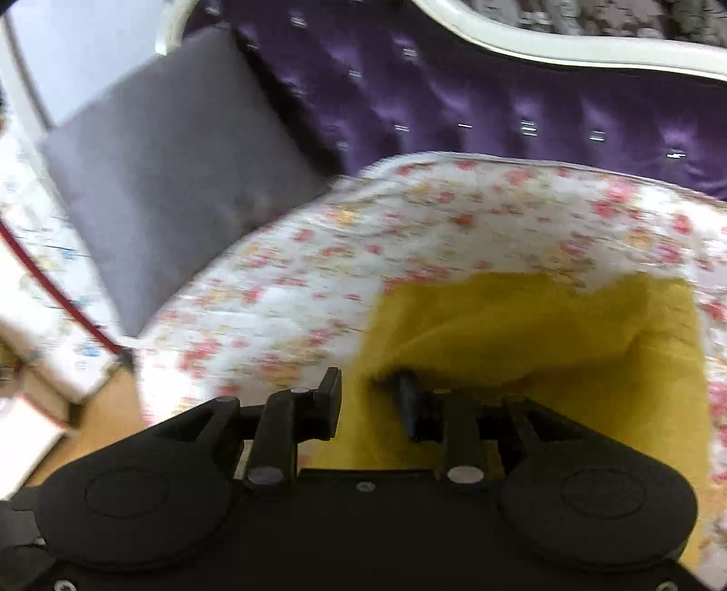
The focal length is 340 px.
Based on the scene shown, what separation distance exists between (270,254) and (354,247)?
4.46 inches

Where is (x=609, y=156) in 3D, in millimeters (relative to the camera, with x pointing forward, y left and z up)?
(283, -269, 158)

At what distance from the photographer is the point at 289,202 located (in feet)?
1.41

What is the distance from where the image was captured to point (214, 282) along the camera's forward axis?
0.38 m

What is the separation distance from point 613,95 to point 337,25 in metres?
0.38

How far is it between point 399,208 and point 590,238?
0.664 ft

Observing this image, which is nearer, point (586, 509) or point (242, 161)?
point (586, 509)

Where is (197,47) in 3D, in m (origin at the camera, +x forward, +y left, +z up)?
(0.341, 0.244, 0.360)

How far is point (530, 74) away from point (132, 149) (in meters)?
0.50

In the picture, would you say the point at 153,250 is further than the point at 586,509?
Yes

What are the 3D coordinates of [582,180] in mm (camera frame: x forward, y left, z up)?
(278, -217, 119)

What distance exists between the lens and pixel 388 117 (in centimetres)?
44.5

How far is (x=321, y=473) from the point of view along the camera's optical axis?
5.9 cm

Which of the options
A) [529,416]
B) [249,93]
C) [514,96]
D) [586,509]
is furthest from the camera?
[249,93]

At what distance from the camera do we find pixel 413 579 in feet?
0.11

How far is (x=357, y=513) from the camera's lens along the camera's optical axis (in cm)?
4.8

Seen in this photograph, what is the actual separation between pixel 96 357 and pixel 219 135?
3.119 feet

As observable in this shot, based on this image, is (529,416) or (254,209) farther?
(254,209)

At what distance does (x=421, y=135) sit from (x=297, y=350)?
352mm

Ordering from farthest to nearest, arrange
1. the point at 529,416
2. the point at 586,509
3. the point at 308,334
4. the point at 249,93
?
1. the point at 249,93
2. the point at 308,334
3. the point at 529,416
4. the point at 586,509

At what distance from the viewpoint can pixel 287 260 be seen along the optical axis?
36.2 cm

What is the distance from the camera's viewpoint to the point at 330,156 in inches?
20.75

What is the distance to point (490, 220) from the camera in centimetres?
29.9
